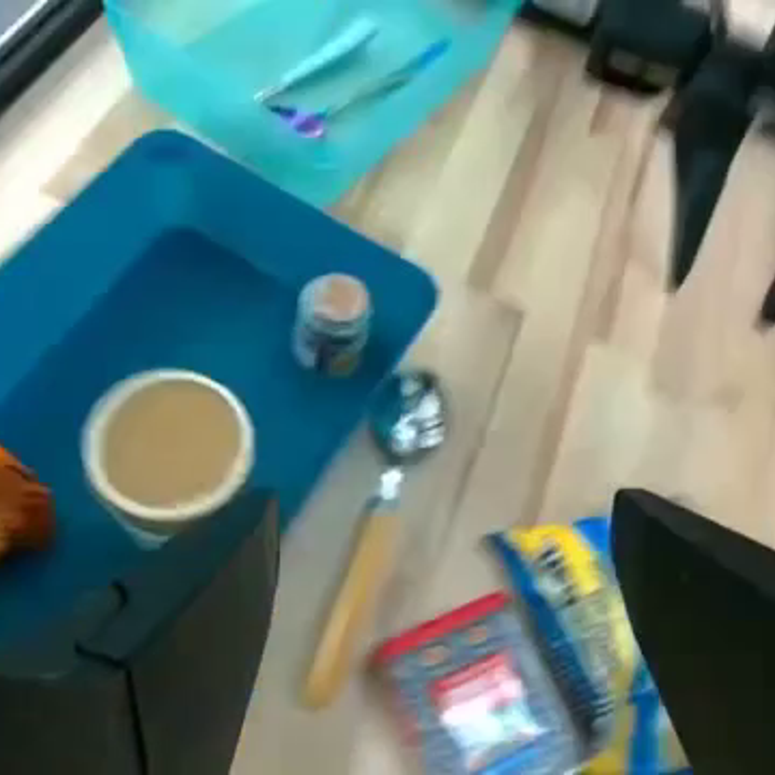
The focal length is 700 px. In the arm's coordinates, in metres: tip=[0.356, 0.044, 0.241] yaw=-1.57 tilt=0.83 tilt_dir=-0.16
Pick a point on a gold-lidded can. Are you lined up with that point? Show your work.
Gold-lidded can: pixel (332, 302)
Spot straight below the gripper: (325, 669)
Offset right in the image ≈ -0.007 m
Offset up in the image ≈ 0.170 m
Image right, in the arm's axes = (cos(yaw), sin(yaw)) = (cos(-1.57), sin(-1.57)) = (0.001, -1.000)
Image up, in the arm's axes = (-sin(yaw), cos(yaw)) = (1.000, 0.001)
Move = offset right × image right + offset up × image up = -0.007 × (0.001, -1.000) + 0.170 × (1.000, 0.001) = (0.170, 0.007) m
Target = tip + move = (0.356, 0.044) + (0.170, 0.007) = (0.526, 0.051) m
Distance to move = √(0.170² + 0.007²) = 0.170 m
Lined up (within 0.02 m)? 0.170 ≥ 0.02, so no
